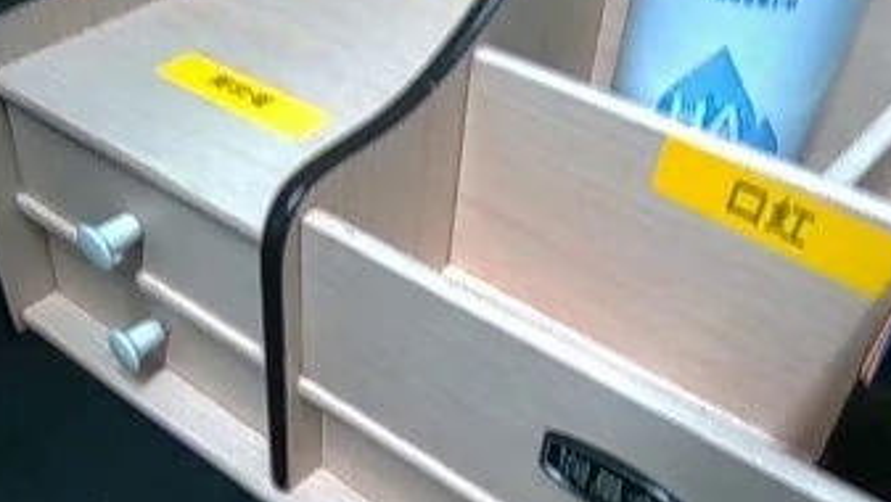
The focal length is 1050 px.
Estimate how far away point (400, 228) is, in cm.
24.4
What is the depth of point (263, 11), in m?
0.293
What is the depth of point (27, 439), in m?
0.287
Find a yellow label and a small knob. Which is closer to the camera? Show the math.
Yellow label: at (810, 231), depth ≈ 19.7 cm
Small knob: at (104, 244), depth ≈ 25.5 cm
Depths: 19.7 < 25.5
Closer: yellow label
